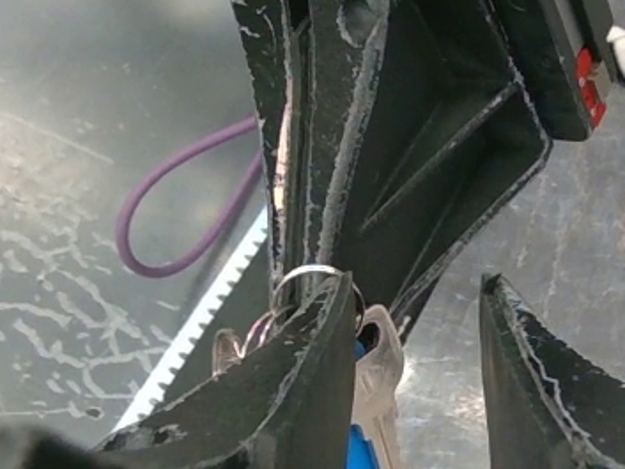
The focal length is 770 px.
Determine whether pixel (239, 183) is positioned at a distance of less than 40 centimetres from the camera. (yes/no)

No

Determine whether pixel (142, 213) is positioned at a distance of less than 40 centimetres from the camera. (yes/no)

No

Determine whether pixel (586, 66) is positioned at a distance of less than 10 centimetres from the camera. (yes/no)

No

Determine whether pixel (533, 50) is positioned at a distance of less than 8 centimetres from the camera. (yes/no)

No

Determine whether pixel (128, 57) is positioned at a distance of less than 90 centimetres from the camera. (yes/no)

Yes

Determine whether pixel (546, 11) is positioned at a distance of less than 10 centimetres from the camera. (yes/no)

No

